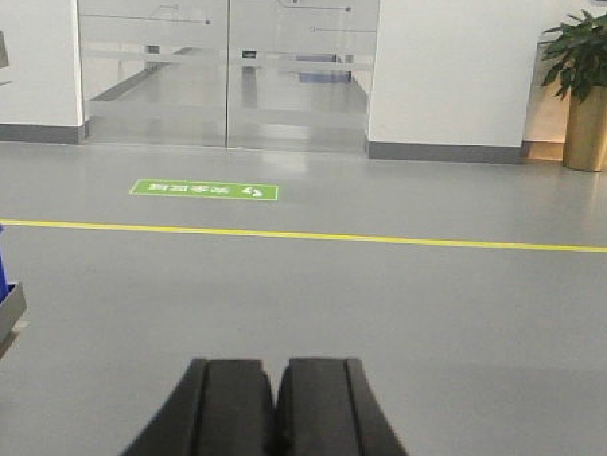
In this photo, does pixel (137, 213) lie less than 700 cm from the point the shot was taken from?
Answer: Yes
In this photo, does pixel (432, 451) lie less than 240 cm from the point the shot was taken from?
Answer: Yes
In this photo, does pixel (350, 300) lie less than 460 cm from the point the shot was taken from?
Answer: Yes
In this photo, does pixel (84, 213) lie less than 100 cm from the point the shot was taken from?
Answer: No
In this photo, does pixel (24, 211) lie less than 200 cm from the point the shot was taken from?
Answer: No
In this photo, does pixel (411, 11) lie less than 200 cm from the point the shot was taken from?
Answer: No
